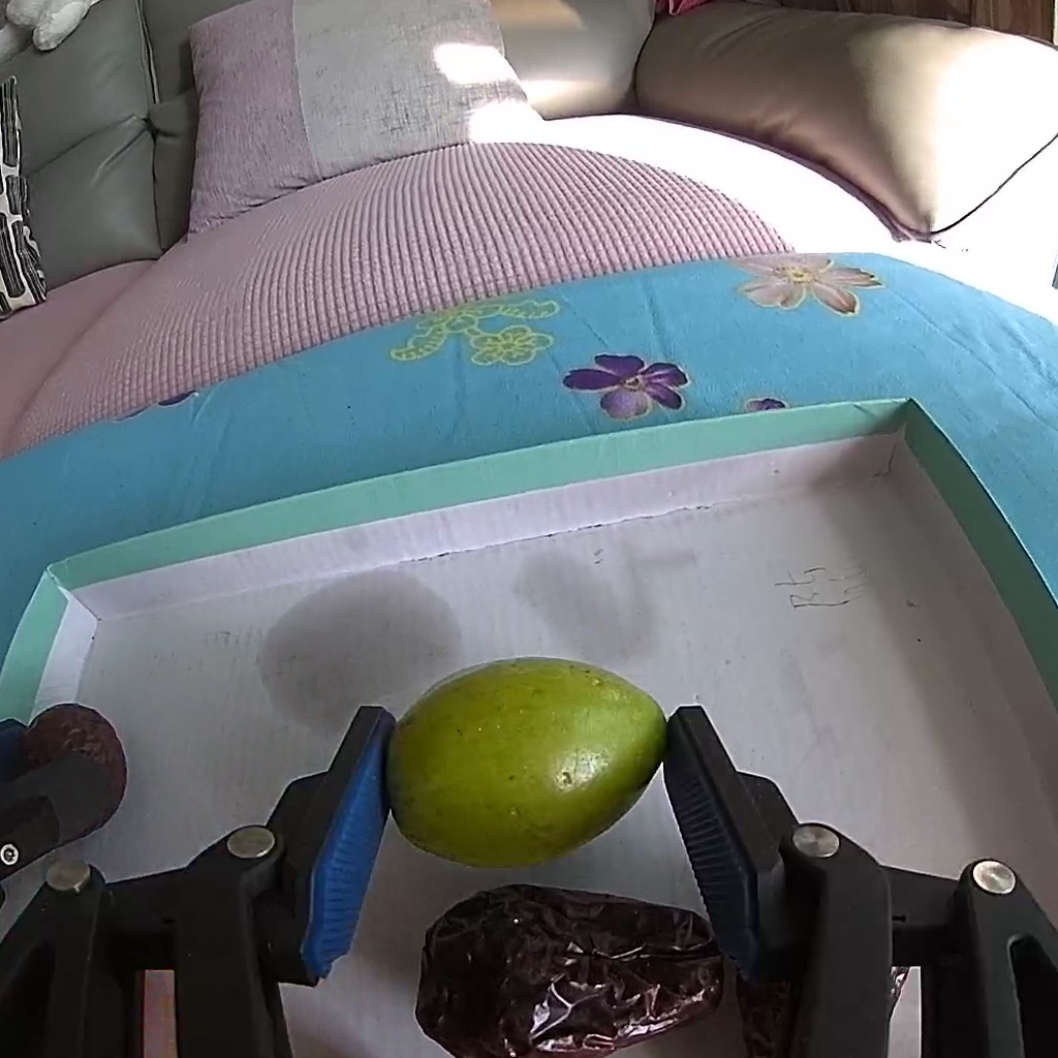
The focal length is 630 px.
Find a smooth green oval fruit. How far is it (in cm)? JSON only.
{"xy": [519, 759], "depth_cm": 10.0}
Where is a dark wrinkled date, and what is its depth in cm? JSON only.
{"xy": [530, 978], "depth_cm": 8.6}
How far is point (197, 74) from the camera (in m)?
0.56
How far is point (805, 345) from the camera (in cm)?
24.5
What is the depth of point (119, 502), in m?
0.25
